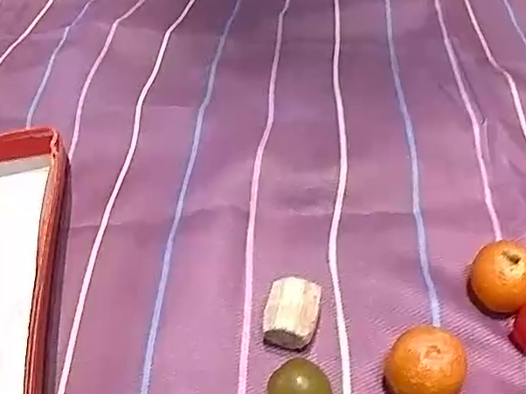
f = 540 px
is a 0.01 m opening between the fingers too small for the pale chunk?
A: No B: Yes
B

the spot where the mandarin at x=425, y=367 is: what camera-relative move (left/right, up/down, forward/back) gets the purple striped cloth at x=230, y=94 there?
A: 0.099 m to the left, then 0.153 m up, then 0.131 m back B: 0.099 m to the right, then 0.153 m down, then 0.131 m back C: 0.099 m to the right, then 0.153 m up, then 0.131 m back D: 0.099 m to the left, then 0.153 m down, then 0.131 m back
B

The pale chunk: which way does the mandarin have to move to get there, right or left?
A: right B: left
B

